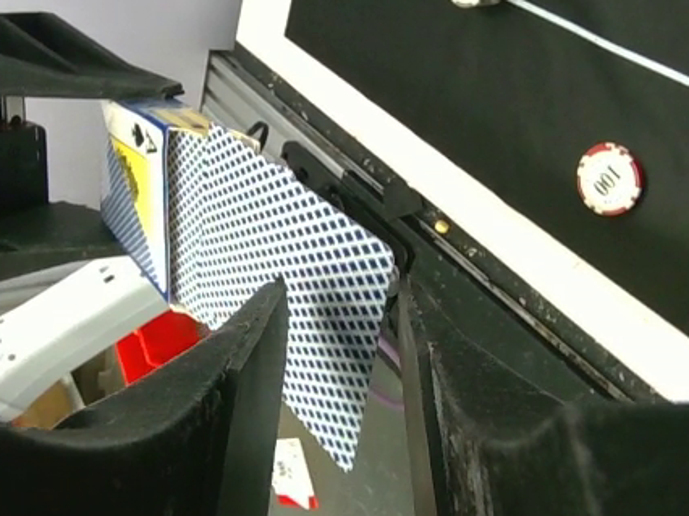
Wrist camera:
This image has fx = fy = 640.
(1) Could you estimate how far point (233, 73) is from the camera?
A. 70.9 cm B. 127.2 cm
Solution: A. 70.9 cm
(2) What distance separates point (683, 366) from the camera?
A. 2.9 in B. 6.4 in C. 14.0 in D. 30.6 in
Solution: C. 14.0 in
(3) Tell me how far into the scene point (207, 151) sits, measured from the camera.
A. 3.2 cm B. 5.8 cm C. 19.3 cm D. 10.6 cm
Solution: C. 19.3 cm
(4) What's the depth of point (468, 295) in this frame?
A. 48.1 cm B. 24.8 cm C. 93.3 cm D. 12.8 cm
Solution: A. 48.1 cm
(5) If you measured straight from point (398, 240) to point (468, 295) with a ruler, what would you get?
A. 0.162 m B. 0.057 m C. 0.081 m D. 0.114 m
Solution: C. 0.081 m
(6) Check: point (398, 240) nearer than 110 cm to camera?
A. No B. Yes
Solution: B. Yes
